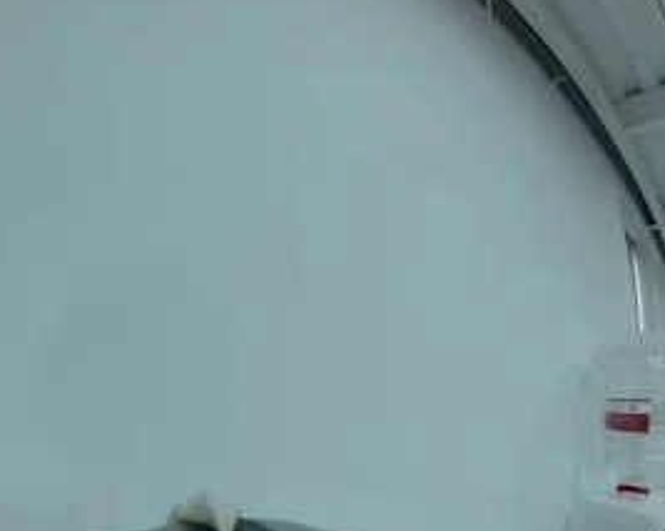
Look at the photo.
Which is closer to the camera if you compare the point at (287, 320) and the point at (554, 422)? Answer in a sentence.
The point at (287, 320) sits closer.

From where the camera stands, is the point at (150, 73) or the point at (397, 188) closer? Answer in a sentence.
It looks like the point at (150, 73) is nearer.

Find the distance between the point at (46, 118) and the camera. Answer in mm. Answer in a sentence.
The point at (46, 118) sits about 386 millimeters away.

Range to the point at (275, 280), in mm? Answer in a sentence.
I'd estimate 547 millimeters.

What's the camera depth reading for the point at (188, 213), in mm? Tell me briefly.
Somewhere near 483 millimeters.

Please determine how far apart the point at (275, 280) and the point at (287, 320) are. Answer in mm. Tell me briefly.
About 61 millimeters.

